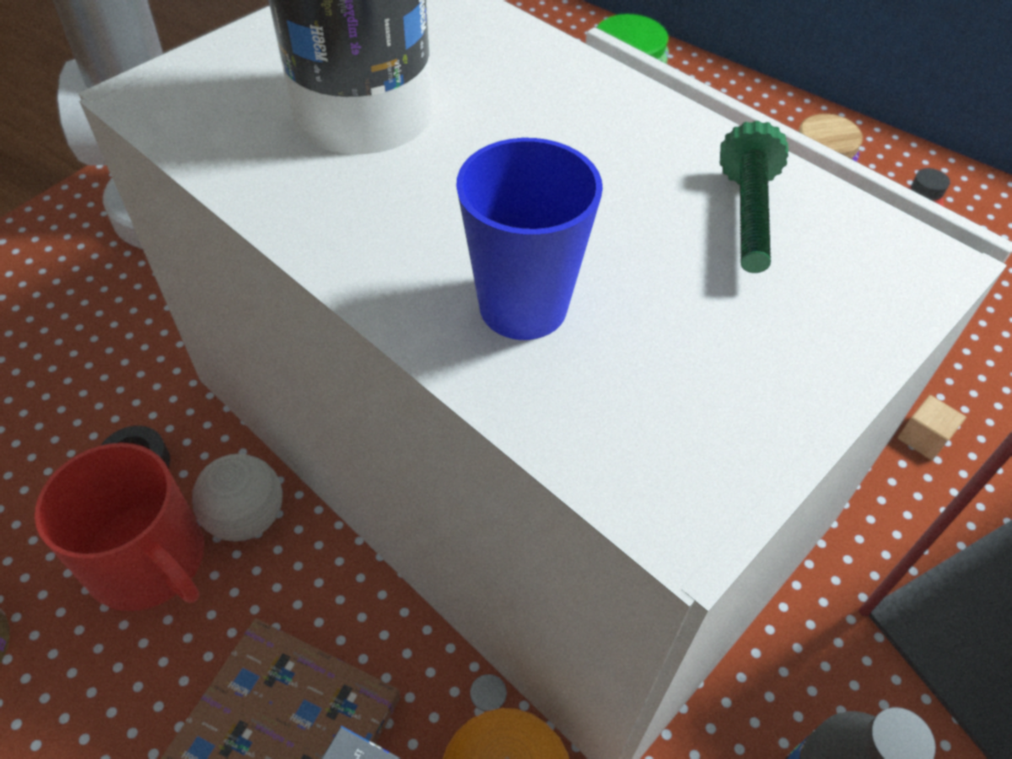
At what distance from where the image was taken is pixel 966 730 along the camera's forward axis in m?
0.605

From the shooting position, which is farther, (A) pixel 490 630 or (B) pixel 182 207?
(A) pixel 490 630

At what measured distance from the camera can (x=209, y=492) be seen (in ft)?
2.109

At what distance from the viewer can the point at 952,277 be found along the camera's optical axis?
0.468 meters

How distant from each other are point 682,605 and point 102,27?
0.671 metres

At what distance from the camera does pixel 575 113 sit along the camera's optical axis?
1.808 feet

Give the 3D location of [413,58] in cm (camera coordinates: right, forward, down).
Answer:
(-5.3, 49.4, -18.3)

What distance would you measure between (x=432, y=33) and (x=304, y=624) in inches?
17.23

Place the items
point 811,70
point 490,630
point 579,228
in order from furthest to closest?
point 811,70 > point 490,630 > point 579,228

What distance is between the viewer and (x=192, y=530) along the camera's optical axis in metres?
0.656

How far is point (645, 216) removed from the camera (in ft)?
1.620

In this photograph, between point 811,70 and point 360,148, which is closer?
point 360,148

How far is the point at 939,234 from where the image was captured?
48.9cm

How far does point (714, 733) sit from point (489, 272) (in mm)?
392

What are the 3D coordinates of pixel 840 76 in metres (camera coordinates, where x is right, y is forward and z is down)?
(0.397, 1.029, -0.360)

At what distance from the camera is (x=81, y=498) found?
651 mm

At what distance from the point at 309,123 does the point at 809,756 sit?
460mm

